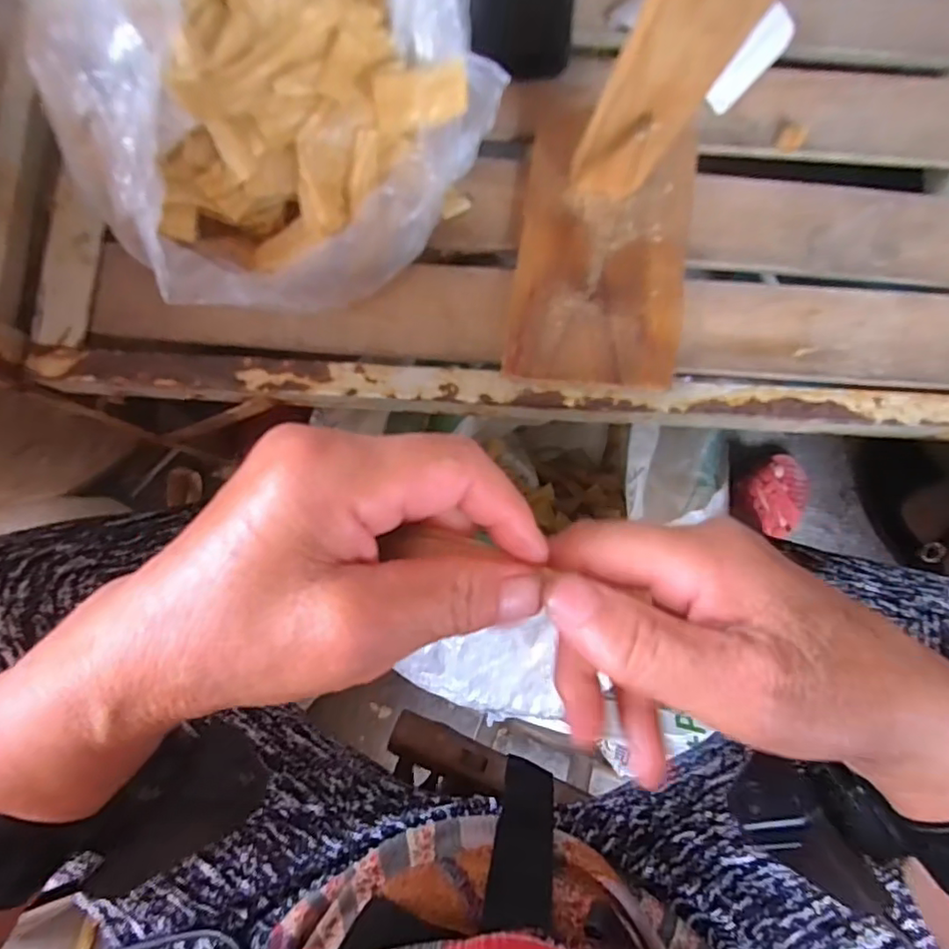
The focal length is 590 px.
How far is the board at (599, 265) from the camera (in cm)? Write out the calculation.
Edge pixels: (587, 109), (553, 382)
Actual size ≈ 16.9 cm
Size in pixels = √((587 - 553)² + (382 - 109)²) = 275 px
Depth = focal length × actual size / size in pixels = 590 × 16.9 / 275 = 36.3 cm
